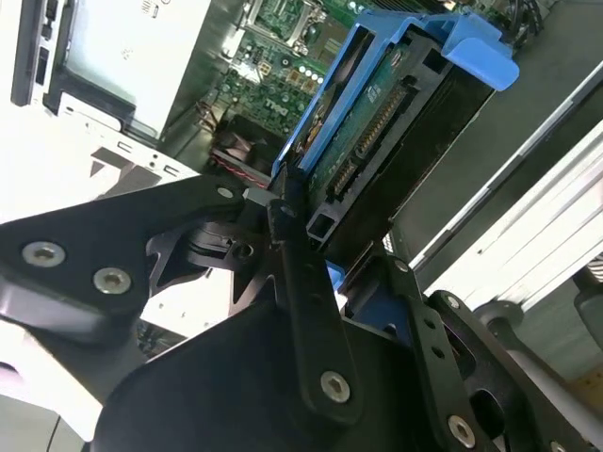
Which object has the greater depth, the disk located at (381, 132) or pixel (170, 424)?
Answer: the disk located at (381, 132)
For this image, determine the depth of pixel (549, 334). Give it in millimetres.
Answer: 1809 millimetres
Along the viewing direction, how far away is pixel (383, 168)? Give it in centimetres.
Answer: 12.5 centimetres
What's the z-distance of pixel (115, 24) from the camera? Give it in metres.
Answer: 0.246 metres
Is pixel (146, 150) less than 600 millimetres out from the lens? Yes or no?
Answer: yes
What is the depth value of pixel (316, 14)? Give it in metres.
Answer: 0.358 metres
